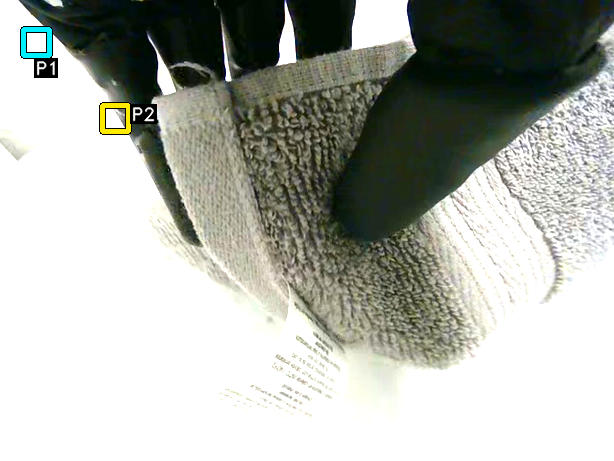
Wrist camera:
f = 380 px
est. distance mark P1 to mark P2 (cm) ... 14.7
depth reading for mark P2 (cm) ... 63.7
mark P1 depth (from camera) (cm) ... 57.5
